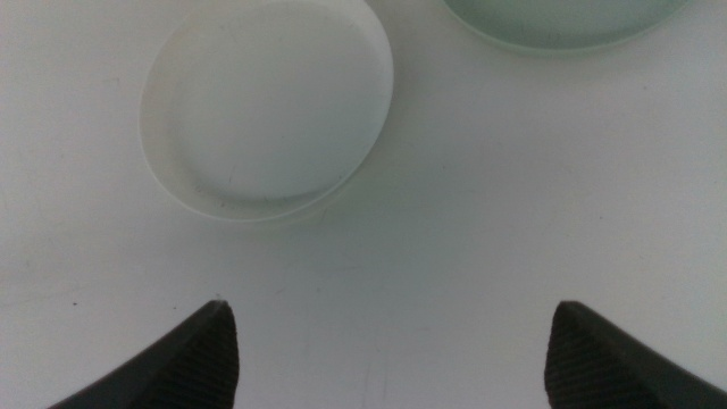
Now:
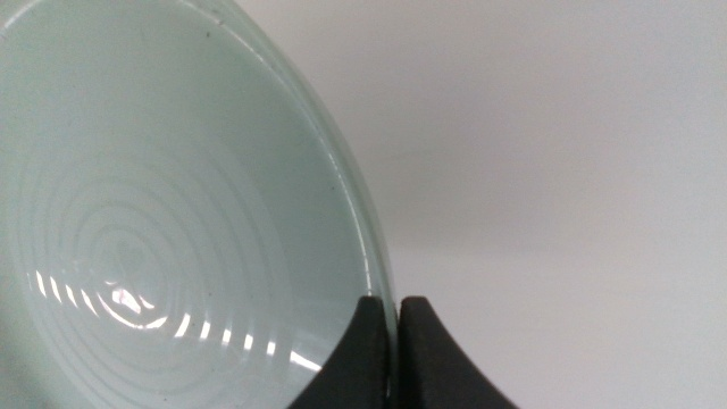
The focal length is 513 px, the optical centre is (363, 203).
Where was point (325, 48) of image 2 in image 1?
out of view
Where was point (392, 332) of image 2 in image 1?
on the gripper
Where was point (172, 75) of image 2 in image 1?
out of view
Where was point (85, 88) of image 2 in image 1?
out of view
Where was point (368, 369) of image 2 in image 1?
on the gripper
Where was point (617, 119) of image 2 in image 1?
out of view
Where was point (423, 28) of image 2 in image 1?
out of view
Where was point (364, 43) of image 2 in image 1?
out of view
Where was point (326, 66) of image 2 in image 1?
out of view
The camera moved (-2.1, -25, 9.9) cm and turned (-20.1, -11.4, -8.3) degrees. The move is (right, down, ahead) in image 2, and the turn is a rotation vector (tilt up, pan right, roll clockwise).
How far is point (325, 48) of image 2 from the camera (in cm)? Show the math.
In image 1: out of view, so can't triangulate
Depth ~ 25.2 cm
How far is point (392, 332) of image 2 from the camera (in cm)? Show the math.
In image 1: it moves with the camera, so can't triangulate
Depth ~ 11.3 cm
